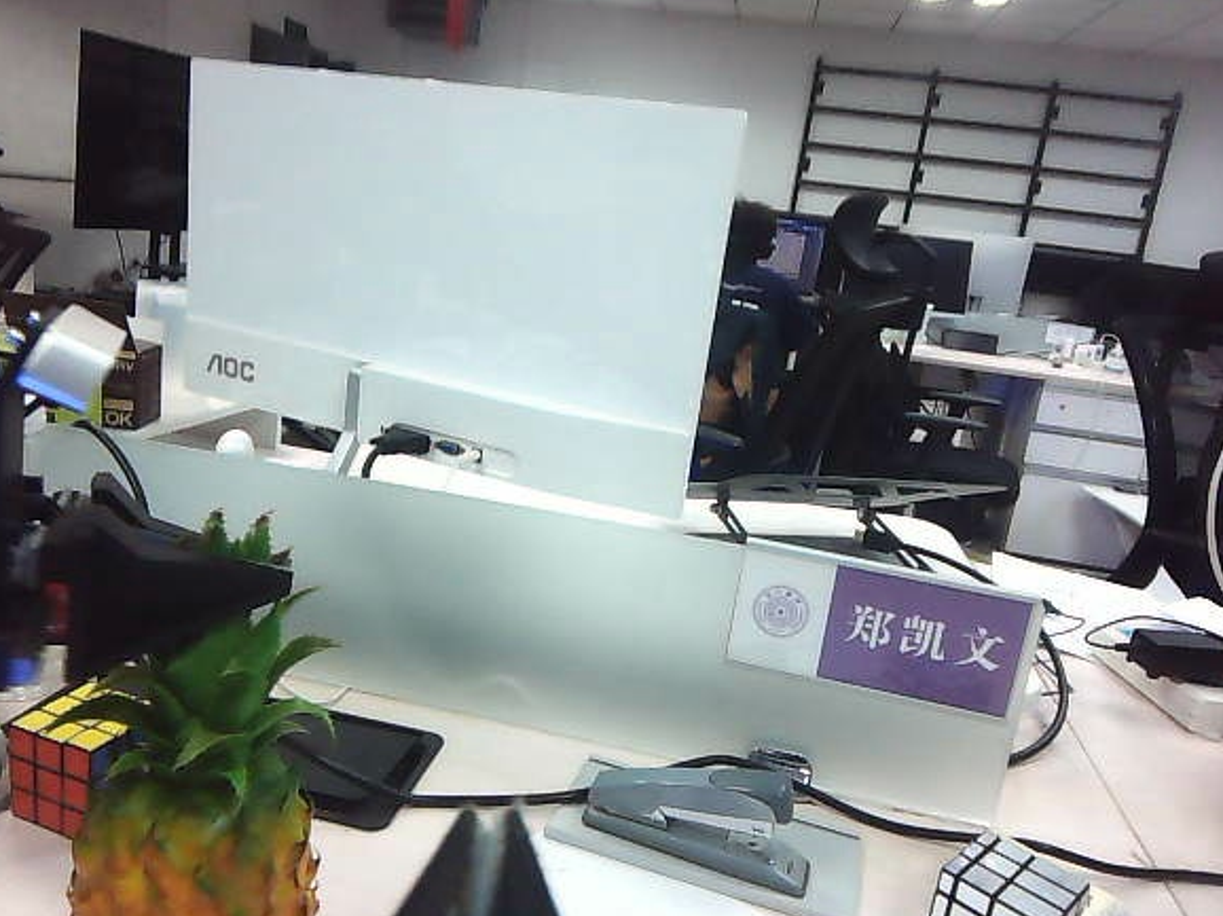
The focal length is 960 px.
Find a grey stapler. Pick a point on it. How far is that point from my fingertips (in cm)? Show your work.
Where the fingertips would meet: at (487, 821), depth ≈ 9.6 cm
Grey stapler: at (714, 819), depth ≈ 55.9 cm
Forward = object depth − fingertip depth = 55.9 − 9.6 = 46.3 cm
Right of the fingertips ≈ 8.8 cm
Down from the fingertips ≈ 17.9 cm
Straight-line distance = √(forward² + right² + down²) = √(46.3² + 8.8² + 17.9²) = 50.4 cm
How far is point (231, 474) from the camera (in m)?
0.694
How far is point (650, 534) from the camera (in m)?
0.643
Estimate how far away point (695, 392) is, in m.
0.743
